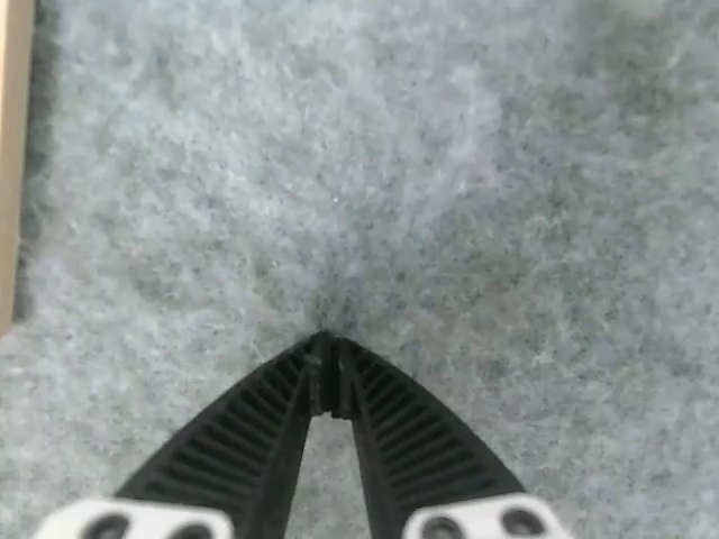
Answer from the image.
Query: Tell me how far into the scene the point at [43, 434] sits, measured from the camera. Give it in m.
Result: 0.12
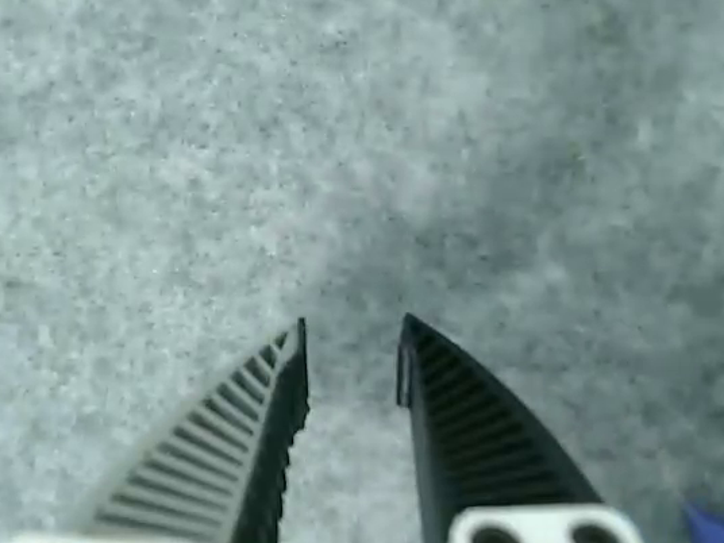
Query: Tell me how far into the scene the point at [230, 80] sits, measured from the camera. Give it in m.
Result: 0.13
